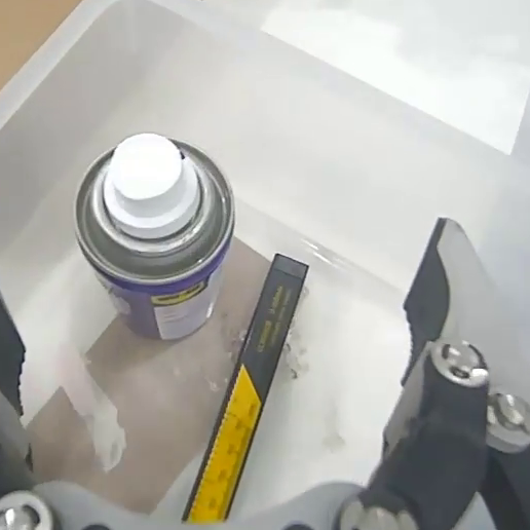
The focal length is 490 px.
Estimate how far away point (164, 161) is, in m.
0.11
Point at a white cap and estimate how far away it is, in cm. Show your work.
Location: (153, 189)
Edges: (115, 148), (182, 227)
Size in the image = √((182 − 115)² + (227 − 148)²) = 104 px
Actual size ≈ 2.4 cm
Depth = focal length × actual size / size in the image = 490 × 2.4 / 104 = 11.3 cm
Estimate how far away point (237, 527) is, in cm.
6.1
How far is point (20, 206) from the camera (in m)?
0.18
